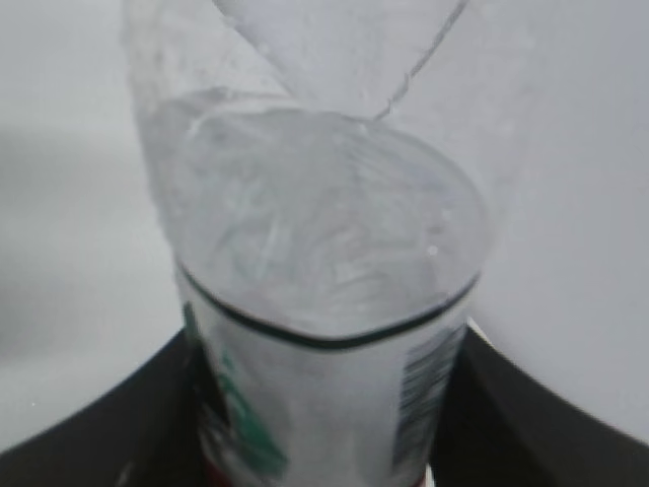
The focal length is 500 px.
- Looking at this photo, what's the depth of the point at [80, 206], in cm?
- I'd estimate 26.5cm.
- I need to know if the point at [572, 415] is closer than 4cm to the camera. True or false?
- false
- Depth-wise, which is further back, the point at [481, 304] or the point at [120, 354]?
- The point at [481, 304].
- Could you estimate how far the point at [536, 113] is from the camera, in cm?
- It's 38.3cm away.
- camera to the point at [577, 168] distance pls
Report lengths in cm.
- 36.7cm.
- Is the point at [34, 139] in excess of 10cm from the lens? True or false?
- true
